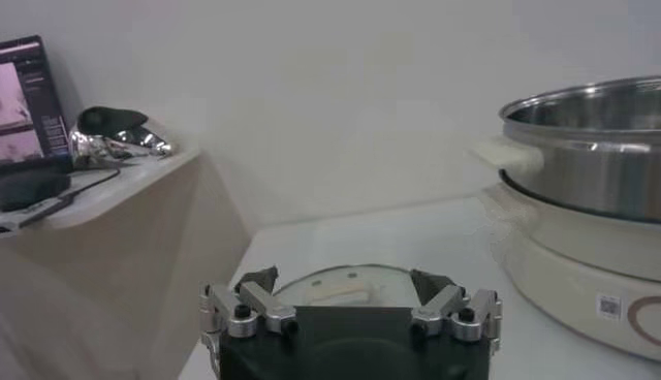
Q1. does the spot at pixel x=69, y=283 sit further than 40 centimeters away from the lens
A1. yes

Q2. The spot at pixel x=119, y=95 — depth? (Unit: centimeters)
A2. ~68.6 centimeters

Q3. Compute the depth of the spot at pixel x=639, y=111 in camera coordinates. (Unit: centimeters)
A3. ~43.3 centimeters

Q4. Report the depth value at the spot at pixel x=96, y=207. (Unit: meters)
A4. ~0.422 meters

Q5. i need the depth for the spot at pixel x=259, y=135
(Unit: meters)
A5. ~0.694 meters

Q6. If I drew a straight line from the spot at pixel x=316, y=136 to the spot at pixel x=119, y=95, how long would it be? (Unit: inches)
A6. ~16.2 inches

